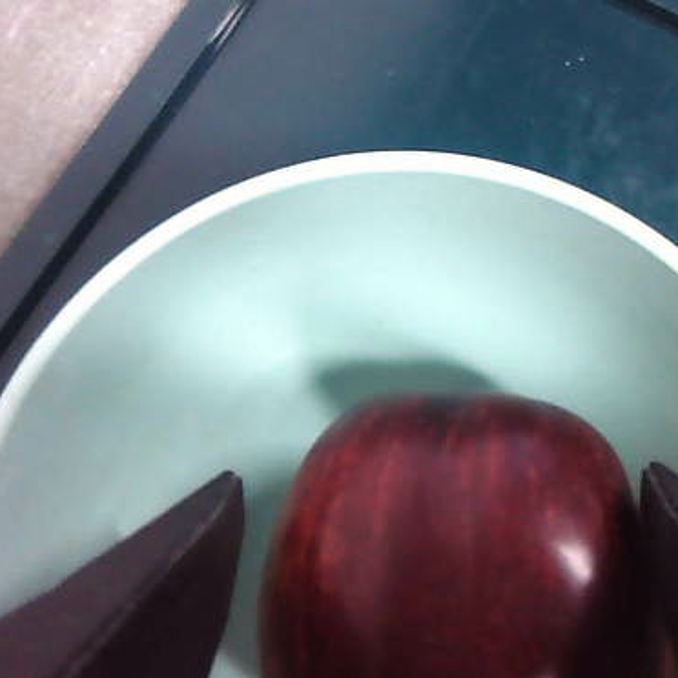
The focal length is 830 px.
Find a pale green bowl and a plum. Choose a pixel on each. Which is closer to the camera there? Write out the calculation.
Pale green bowl: at (398, 274), depth ≈ 15.9 cm
Plum: at (458, 556), depth ≈ 10.1 cm
Depths: 10.1 < 15.9
Answer: plum
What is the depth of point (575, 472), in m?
0.11
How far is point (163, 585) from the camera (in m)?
0.09
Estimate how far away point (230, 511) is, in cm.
11.4
